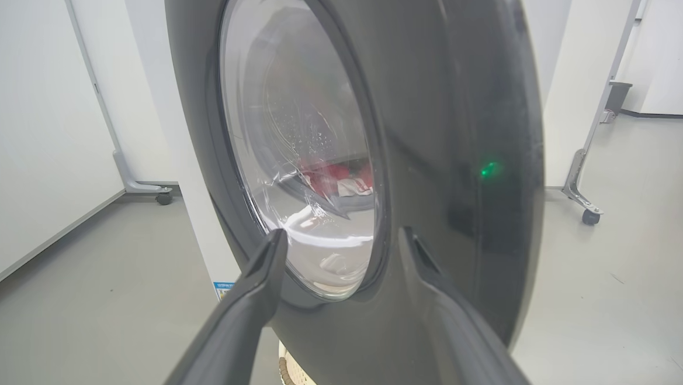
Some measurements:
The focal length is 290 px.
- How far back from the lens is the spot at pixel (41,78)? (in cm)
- 79.6 centimetres
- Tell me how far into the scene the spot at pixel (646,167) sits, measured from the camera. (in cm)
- 144.4 centimetres
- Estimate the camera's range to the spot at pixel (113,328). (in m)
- 0.627 metres
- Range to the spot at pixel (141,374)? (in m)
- 0.528 metres
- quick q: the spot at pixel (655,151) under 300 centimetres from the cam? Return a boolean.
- true
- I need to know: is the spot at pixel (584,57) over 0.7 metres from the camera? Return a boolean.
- true
